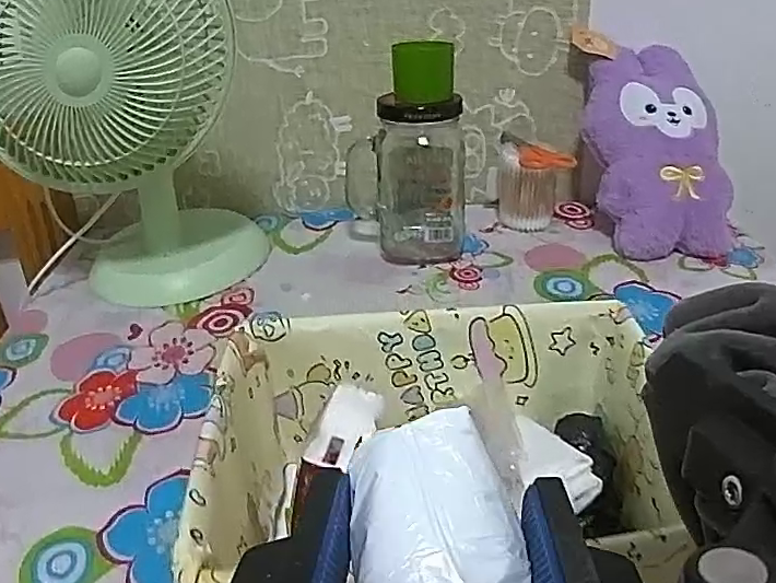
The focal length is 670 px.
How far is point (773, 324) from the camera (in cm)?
11.9
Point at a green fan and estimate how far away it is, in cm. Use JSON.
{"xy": [98, 101], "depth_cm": 40.0}
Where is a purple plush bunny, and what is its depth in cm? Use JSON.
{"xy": [667, 166], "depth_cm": 56.8}
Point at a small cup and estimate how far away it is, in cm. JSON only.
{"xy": [525, 194], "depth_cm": 62.5}
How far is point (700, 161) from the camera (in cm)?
57.3
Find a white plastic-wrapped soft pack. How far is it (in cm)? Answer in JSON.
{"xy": [459, 582], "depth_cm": 9.7}
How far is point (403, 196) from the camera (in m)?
0.55
